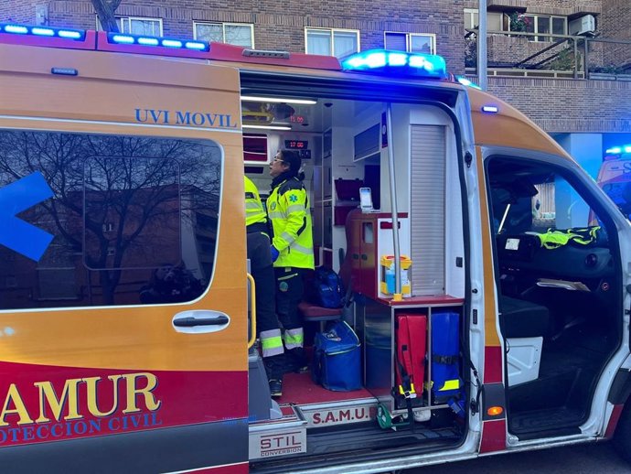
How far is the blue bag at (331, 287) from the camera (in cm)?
404.7
